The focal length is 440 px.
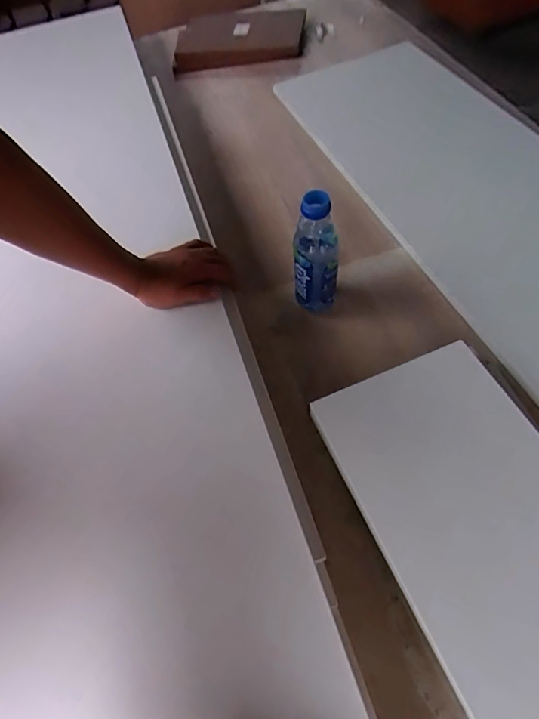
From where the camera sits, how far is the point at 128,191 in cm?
156.4

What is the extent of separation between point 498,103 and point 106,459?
3.767 ft

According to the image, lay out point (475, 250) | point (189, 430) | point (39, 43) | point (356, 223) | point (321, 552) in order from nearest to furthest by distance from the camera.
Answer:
point (321, 552)
point (189, 430)
point (356, 223)
point (475, 250)
point (39, 43)

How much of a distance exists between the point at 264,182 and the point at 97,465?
26.80 inches

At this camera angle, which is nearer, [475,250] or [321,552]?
[321,552]

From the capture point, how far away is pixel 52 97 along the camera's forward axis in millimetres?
1547

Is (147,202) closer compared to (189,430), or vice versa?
(189,430)

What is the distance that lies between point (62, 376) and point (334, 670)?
1.577ft

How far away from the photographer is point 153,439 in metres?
0.530

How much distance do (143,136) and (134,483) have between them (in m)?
1.263

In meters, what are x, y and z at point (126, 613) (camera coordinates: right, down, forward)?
(-0.147, 0.262, 0.453)

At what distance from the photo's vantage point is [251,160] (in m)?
0.991

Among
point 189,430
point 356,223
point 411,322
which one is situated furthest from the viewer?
point 356,223

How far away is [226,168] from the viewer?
3.302ft

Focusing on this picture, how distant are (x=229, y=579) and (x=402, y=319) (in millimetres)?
452

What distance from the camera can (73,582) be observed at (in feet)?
1.549

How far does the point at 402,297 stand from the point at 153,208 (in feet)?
3.592

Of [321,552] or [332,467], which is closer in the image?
[321,552]

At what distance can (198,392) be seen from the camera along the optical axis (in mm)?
546

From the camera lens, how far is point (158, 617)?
1.465 ft

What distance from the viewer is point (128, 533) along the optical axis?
0.487 metres

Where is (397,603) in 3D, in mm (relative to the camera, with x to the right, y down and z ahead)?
(144, 274, 495)

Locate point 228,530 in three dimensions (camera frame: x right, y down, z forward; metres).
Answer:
(-0.044, 0.181, 0.465)
